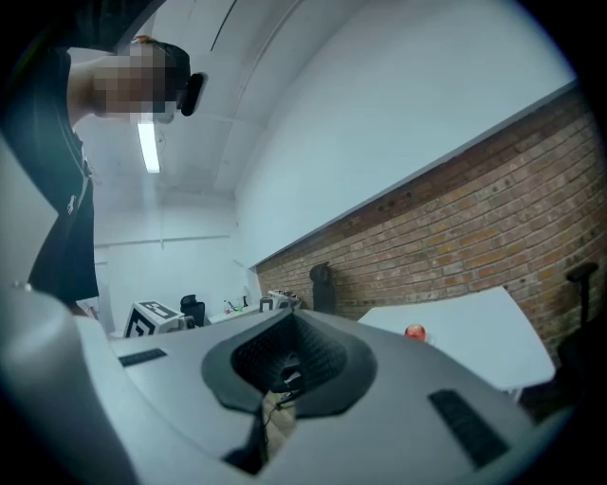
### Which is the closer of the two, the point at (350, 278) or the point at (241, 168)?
The point at (350, 278) is closer.

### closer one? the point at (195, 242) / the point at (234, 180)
The point at (195, 242) sits closer.

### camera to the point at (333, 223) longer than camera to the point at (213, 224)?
No.

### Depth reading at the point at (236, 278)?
Roughly 7.7 feet.

